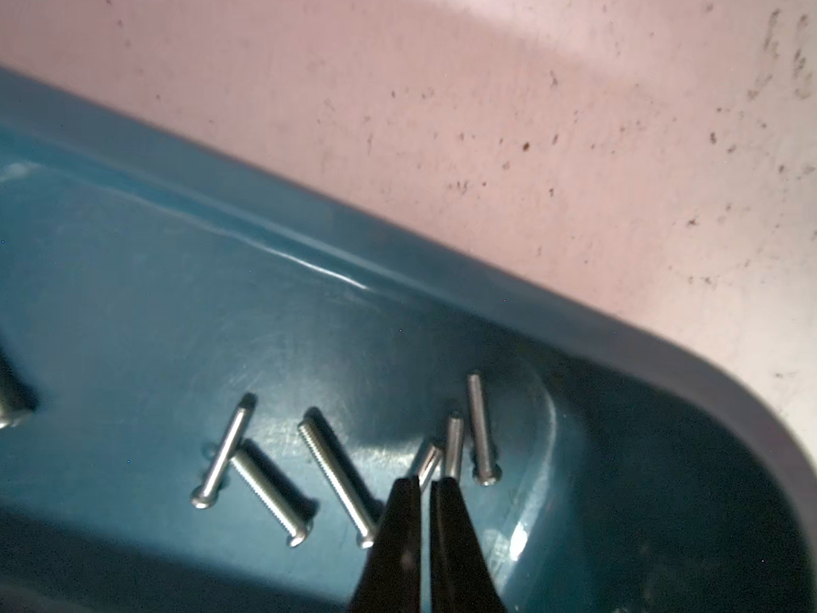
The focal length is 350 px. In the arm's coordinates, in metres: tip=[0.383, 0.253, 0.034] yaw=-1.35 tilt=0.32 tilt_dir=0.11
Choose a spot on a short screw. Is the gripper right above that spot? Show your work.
Short screw: at (430, 458)
Where the gripper would land: (437, 457)
Offset right in the image ≈ -0.003 m
Offset up in the image ≈ 0.000 m
Image right, in the arm's axes = (cos(yaw), sin(yaw)) = (cos(-1.35), sin(-1.35)) = (0.219, -0.976)
Image up, in the arm's axes = (-sin(yaw), cos(yaw)) = (0.976, 0.219)
Move = offset right × image right + offset up × image up = -0.003 × (0.219, -0.976) + 0.000 × (0.976, 0.219) = (-0.001, 0.003) m
New position = tip + move = (0.383, 0.253) + (-0.001, 0.003) = (0.382, 0.256) m
Distance to move = √((-0.001)² + 0.003²) = 0.003 m
Lined up (within 0.02 m)? 0.003 < 0.02, so yes
